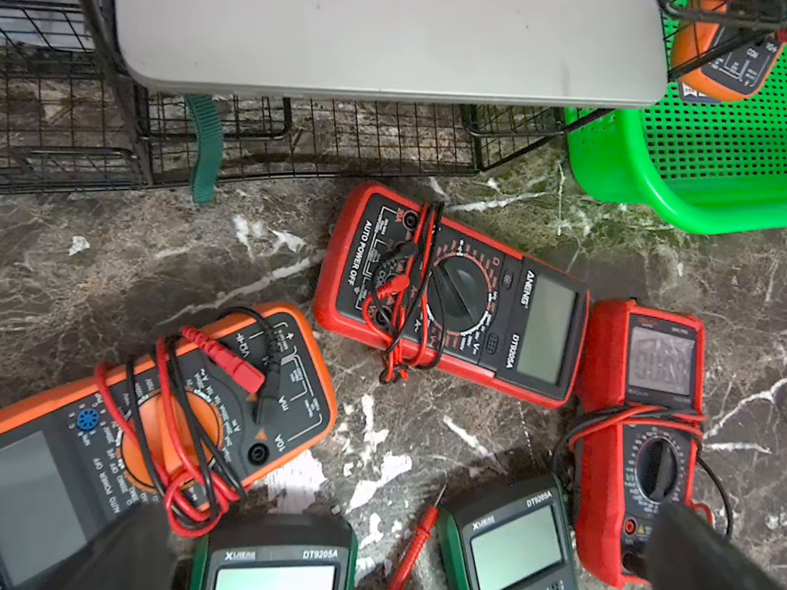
(1) The green-edged multimeter located at (271, 582) sideways from the fingers: how far, in inches?
Solution: 2.8 inches left.
(2) The red multimeter located at (417, 277) sideways from the fingers: how far, in inches?
Solution: 0.2 inches right.
(3) The orange multimeter located at (41, 472) sideways from the fingers: how far, in inches?
Solution: 6.3 inches left.
